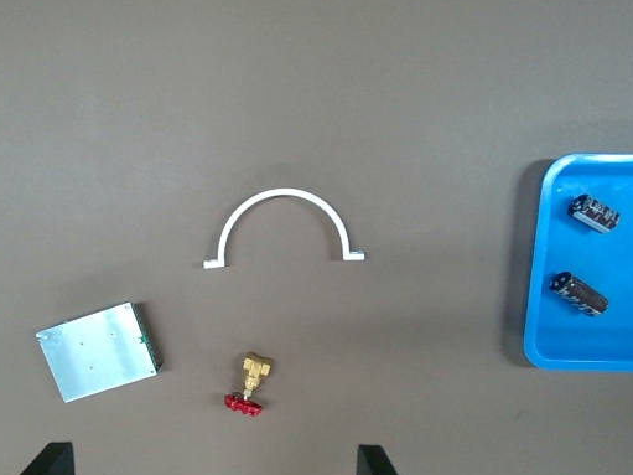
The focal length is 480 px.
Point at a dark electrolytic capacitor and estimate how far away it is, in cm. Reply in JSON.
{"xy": [565, 284], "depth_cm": 58.2}
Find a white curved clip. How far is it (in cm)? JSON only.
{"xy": [349, 256], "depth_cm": 58.6}
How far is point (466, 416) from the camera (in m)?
0.643
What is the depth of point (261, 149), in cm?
59.3
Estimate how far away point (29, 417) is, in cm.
66.4
